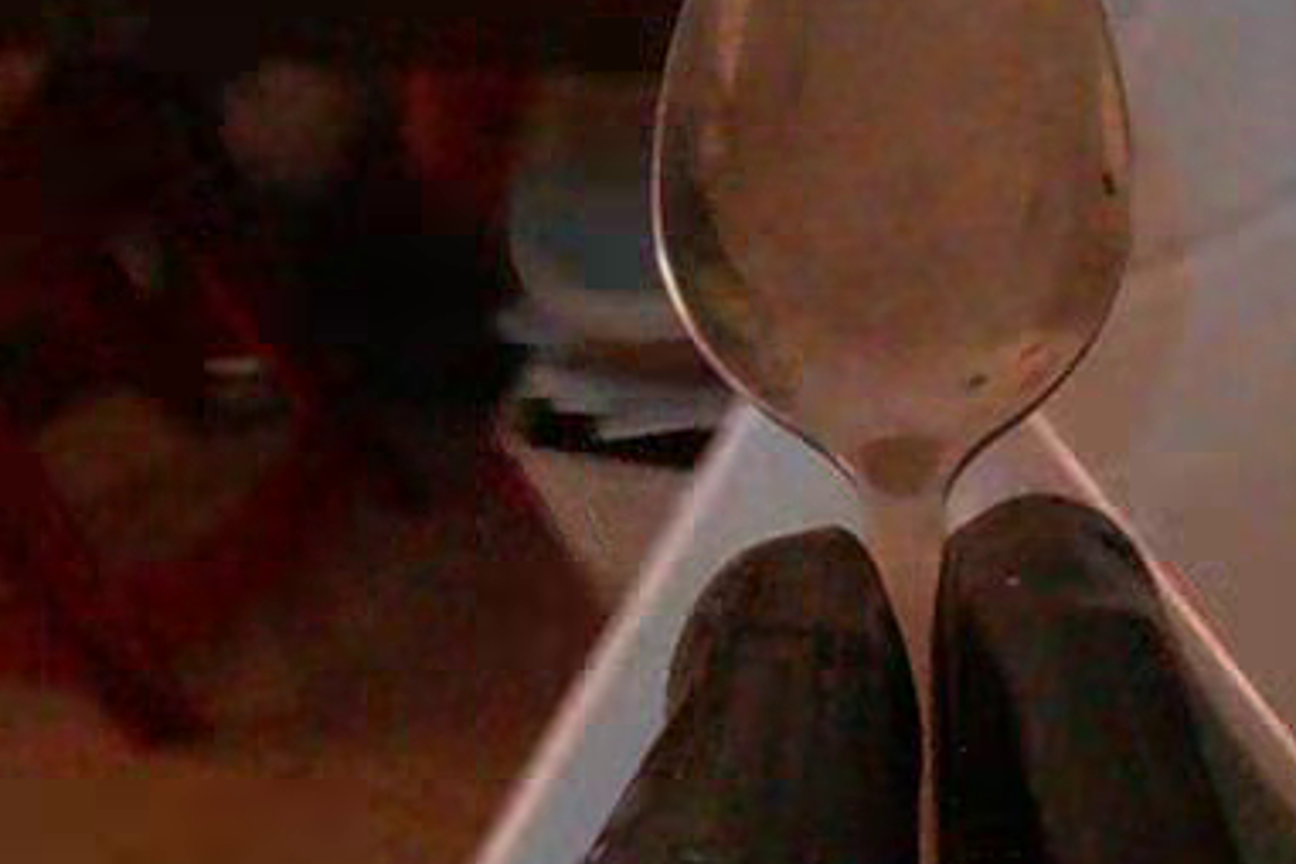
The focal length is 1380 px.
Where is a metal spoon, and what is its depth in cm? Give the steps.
Position in the image: (892, 202)
Edge pixels: (661, 258), (1127, 258)
Apparent span = 1127 - 661 = 466 px
Physical span ~ 4.1 cm
Distance from the camera = focal length * physical span / apparent span = 1380 * 4.1 / 466 = 12.1 cm
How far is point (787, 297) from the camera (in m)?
0.121
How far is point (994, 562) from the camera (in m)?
0.082
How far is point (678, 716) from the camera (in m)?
0.076
